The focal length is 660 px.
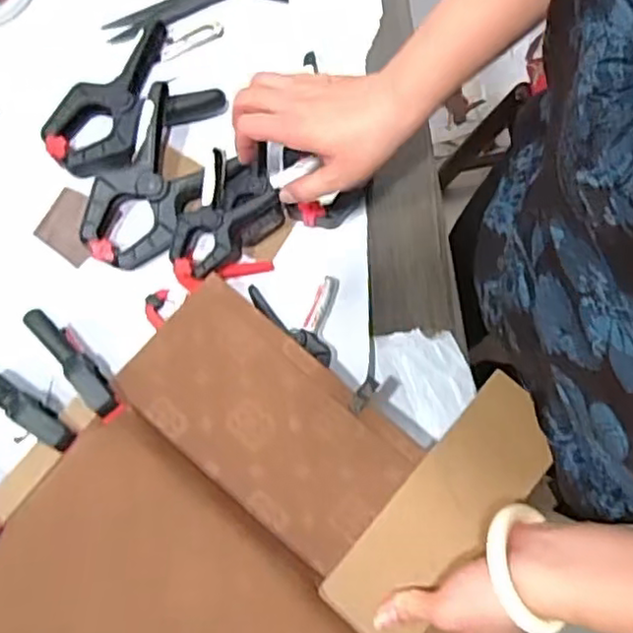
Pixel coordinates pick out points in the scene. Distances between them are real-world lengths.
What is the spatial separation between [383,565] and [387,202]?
0.329m

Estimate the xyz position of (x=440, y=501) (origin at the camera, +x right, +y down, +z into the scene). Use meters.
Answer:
(0.098, 0.145, 0.531)

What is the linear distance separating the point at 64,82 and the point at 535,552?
598mm

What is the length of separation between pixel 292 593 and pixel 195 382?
179mm

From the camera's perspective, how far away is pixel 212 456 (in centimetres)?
54.5

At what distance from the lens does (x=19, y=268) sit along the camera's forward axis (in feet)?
2.058

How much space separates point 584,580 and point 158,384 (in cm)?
34.7

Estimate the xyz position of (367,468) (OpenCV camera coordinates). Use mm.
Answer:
(42, 122, 543)

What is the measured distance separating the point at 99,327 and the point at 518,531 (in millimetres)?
401

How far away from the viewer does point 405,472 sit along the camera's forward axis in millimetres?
541

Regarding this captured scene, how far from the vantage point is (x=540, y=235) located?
38.4cm

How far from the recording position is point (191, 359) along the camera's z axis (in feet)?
1.832

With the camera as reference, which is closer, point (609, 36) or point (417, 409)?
point (609, 36)

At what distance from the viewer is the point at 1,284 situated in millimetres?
625

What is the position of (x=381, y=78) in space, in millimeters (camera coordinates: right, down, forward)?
(49, -179, 483)

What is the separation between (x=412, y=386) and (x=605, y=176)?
1.351ft

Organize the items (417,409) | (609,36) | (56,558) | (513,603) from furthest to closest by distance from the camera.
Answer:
(417,409) → (56,558) → (513,603) → (609,36)

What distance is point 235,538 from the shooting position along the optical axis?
1.661ft

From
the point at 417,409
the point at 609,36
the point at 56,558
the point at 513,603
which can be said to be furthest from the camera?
the point at 417,409

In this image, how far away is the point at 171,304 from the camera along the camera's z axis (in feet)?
2.021

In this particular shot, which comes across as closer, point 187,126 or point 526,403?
point 526,403

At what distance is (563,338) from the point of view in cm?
36.8

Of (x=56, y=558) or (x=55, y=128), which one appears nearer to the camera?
(x=56, y=558)
